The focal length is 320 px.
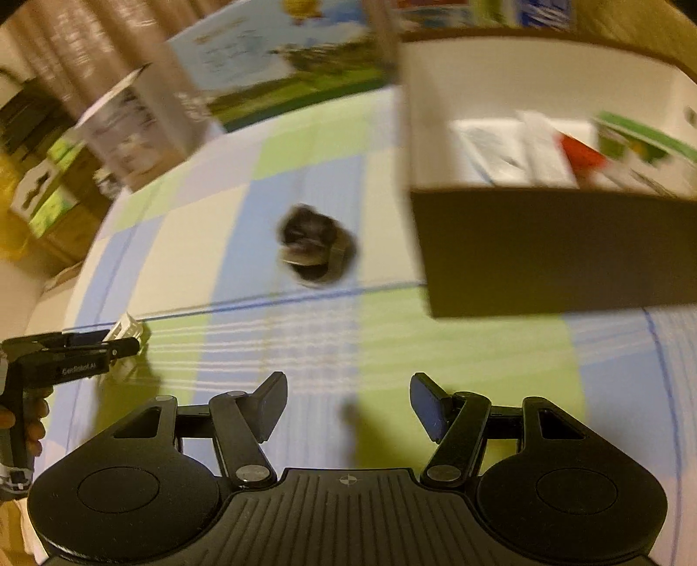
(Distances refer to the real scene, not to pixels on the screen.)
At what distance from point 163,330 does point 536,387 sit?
333 millimetres

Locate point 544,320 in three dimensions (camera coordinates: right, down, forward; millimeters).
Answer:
(135, 13, 194)

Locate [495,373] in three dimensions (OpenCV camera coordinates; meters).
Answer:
(0.095, 0.046, 0.190)

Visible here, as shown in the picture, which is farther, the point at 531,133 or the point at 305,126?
the point at 305,126

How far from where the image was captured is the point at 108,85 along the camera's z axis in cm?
101.1

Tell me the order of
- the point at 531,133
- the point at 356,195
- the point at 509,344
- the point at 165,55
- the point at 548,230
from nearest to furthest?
the point at 548,230 → the point at 509,344 → the point at 531,133 → the point at 356,195 → the point at 165,55

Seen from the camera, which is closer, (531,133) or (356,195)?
(531,133)

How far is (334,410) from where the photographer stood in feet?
0.69

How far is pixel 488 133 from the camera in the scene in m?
0.29

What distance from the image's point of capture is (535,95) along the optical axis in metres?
0.26

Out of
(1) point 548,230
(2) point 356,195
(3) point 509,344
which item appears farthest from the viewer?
(2) point 356,195

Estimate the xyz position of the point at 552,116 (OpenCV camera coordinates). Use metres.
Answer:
(0.234, -0.211, 0.272)

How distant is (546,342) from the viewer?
0.19 metres

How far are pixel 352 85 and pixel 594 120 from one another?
332 millimetres

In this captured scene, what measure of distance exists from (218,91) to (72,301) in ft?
1.37

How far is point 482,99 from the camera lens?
0.922ft

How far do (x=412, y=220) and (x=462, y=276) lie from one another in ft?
0.17

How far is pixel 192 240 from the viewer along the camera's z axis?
0.35m

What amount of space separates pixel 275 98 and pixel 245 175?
0.495ft

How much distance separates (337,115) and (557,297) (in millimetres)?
366

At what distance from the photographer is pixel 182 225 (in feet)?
1.24

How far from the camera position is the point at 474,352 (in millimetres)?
201

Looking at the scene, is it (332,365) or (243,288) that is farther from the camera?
(243,288)
